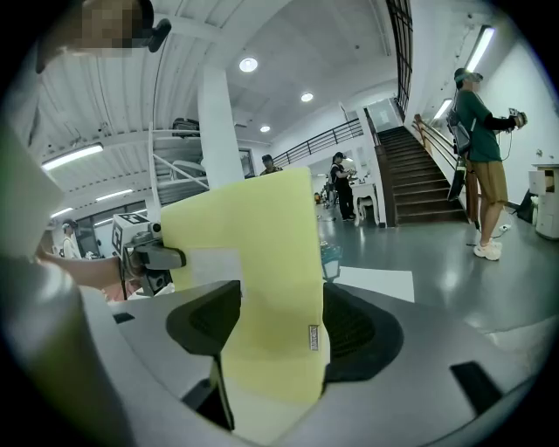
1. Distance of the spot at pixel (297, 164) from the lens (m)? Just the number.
7.04
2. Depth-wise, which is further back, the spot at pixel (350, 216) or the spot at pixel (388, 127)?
spot at pixel (388, 127)
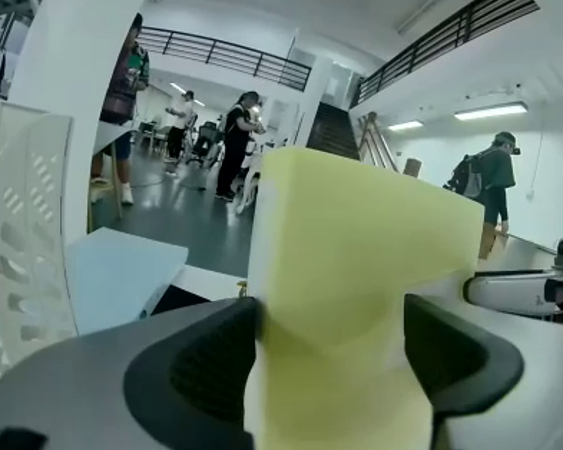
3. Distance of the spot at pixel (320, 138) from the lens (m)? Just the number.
2.29
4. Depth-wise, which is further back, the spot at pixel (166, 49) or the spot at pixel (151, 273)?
spot at pixel (166, 49)
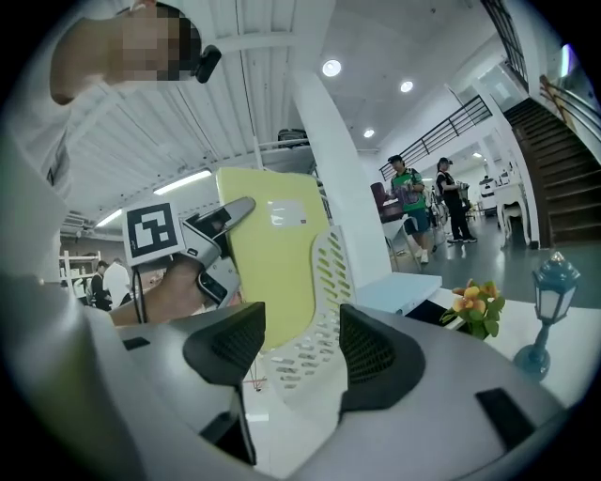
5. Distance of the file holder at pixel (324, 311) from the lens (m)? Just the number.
0.26
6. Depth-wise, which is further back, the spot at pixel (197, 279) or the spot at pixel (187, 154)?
spot at pixel (187, 154)
